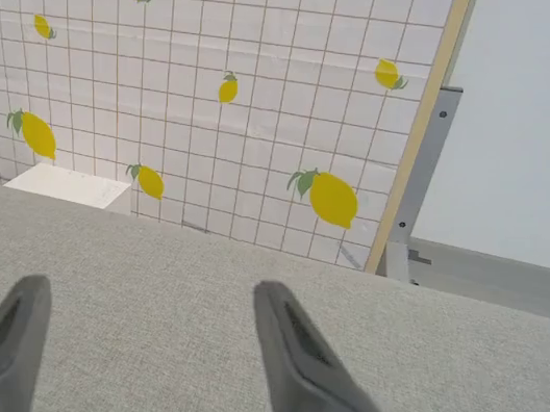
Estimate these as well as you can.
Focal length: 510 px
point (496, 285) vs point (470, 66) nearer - Point (470, 66).
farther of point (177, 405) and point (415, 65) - Point (415, 65).
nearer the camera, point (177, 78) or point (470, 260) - Point (177, 78).
